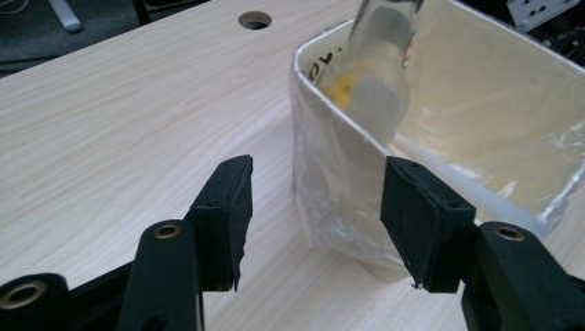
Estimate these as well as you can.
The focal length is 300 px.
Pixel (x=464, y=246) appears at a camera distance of 74mm.
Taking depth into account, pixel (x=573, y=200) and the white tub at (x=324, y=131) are 313mm apart.
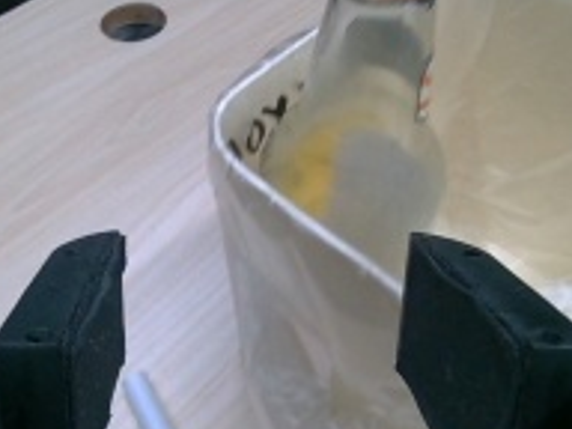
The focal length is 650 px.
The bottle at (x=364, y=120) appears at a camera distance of 193mm.
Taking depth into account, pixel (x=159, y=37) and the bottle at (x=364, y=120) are 318mm apart.
